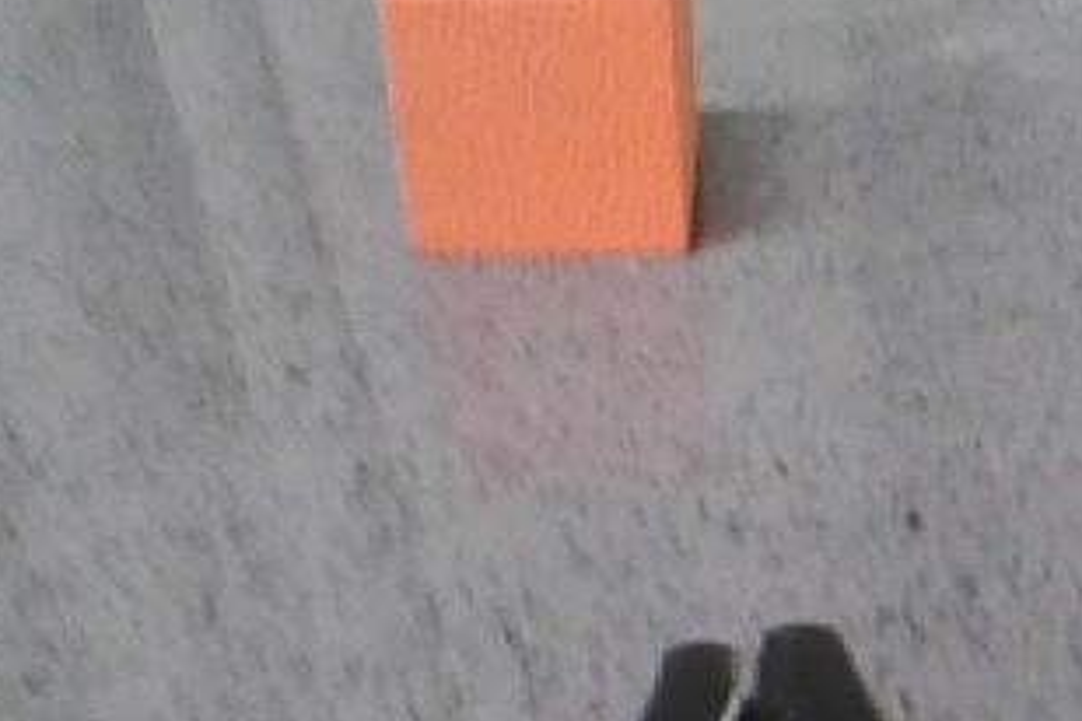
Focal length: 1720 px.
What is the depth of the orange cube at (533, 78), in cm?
35.5
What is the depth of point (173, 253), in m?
0.380
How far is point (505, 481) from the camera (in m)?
0.299
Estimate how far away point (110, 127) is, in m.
0.443
